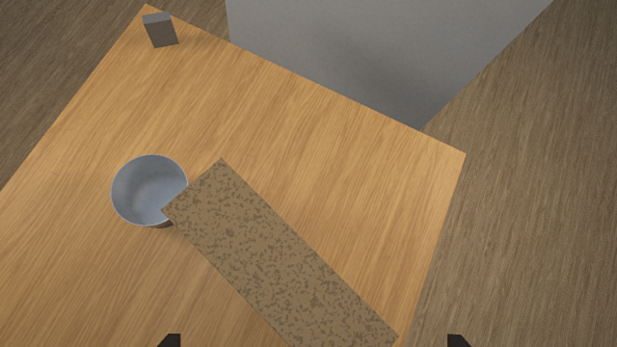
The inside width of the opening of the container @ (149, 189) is 8.9 centimetres.
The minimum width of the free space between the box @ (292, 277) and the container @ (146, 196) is 1.2 centimetres.
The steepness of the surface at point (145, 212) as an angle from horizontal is 0°.
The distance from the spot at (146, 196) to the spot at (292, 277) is 26.3 centimetres.
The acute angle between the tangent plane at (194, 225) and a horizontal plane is 0°.
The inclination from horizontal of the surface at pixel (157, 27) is 89°.
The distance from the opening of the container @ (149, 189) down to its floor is 5.6 centimetres.
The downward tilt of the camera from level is 72°.
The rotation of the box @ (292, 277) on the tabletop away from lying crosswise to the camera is 44°.
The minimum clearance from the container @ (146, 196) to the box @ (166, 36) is 19.7 centimetres.
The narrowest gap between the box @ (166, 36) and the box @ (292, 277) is 25.5 centimetres.
